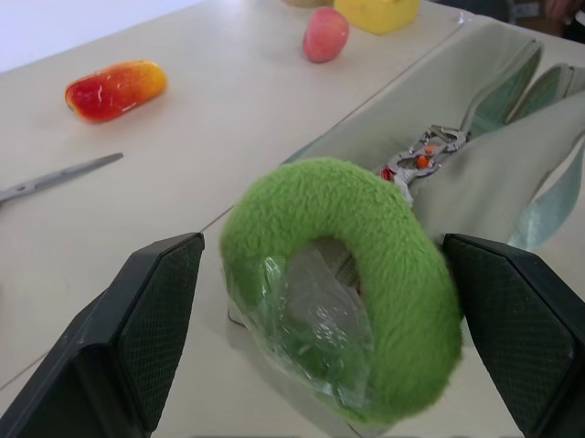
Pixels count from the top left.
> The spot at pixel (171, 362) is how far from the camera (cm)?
7.7 centimeters
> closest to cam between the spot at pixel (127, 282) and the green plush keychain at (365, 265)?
the spot at pixel (127, 282)
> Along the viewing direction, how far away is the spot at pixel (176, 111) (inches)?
16.4 inches
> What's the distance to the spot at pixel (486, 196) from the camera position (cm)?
11.9 centimeters
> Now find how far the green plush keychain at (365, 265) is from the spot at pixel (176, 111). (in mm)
384 millimeters
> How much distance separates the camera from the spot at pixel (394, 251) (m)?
0.090 meters
